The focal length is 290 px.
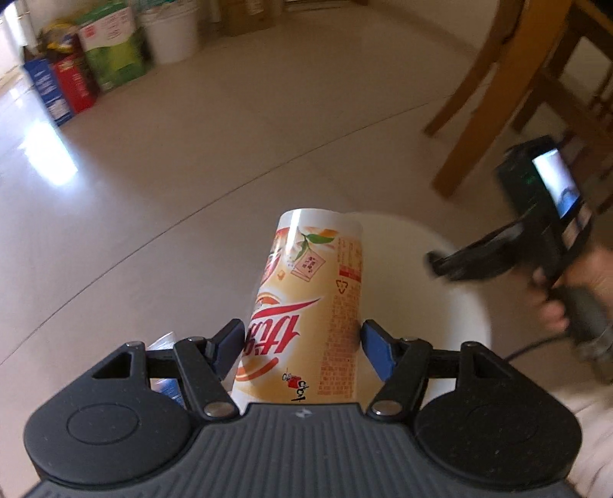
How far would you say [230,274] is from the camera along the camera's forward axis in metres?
0.56

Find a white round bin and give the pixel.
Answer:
(452, 283)

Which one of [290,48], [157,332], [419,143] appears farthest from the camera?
[290,48]

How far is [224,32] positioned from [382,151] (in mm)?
1151

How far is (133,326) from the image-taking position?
0.50 meters

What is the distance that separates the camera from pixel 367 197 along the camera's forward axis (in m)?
0.66

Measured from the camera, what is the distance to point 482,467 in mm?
38

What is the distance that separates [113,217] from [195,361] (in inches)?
27.12

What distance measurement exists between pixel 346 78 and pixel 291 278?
105.2 cm

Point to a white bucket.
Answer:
(172,34)

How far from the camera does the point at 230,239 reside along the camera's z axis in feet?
1.94

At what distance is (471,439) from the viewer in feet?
0.15

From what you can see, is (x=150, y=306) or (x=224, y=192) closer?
(x=150, y=306)

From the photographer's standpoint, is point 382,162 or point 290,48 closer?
point 382,162

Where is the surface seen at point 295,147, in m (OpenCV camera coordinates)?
(-0.016, -0.318, 0.713)

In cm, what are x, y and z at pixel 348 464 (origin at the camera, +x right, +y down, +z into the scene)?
(0.9, 3.8, 4.6)

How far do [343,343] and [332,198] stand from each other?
55.7 centimetres

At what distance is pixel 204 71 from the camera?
35.22 inches

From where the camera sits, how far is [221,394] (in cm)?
7.0
